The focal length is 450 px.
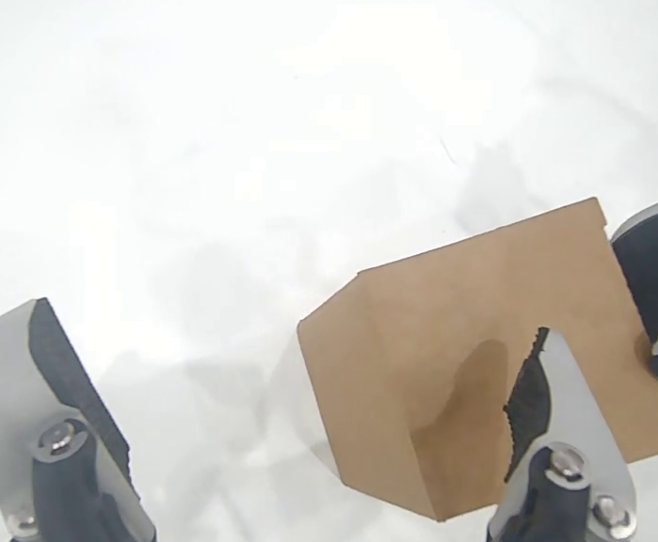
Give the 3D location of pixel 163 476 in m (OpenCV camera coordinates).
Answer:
(-0.070, 0.086, 0.179)

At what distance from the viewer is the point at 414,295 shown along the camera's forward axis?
14.7cm

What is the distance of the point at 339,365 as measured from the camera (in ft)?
0.579

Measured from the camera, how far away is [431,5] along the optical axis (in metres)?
0.319

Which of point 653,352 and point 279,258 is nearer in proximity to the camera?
point 653,352

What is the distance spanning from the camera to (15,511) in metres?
0.073

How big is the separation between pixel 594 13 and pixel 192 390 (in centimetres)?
42.7

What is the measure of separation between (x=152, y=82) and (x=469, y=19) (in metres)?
0.224

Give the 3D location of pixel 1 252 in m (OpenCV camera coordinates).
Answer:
(-0.140, -0.008, 0.185)

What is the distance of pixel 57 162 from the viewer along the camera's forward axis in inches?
8.05

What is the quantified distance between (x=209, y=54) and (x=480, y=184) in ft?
0.570

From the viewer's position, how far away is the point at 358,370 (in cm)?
16.2

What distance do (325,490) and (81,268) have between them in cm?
14.9

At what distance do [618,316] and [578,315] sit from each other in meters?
0.014

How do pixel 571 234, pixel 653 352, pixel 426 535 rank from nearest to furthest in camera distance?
pixel 653 352 < pixel 571 234 < pixel 426 535

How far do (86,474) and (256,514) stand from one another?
139mm

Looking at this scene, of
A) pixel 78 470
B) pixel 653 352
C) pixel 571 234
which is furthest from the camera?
pixel 571 234

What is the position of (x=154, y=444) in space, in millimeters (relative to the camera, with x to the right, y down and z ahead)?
(-74, 73, 182)

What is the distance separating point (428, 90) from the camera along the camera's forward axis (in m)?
0.294

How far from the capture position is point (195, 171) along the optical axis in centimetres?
22.6

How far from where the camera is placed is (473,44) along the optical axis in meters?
0.320

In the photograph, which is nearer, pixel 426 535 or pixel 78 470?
pixel 78 470

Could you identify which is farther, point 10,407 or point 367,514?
point 367,514
